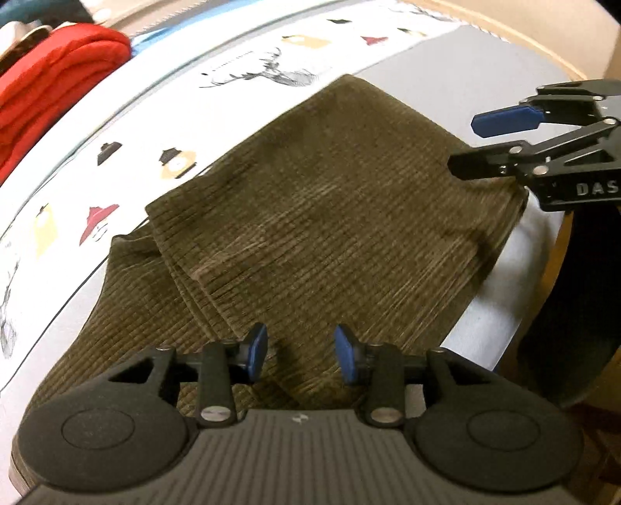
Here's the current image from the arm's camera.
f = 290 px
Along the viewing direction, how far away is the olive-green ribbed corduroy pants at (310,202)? About 0.232 m.
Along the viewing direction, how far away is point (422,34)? About 0.487 m.
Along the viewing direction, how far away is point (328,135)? About 0.261 m.
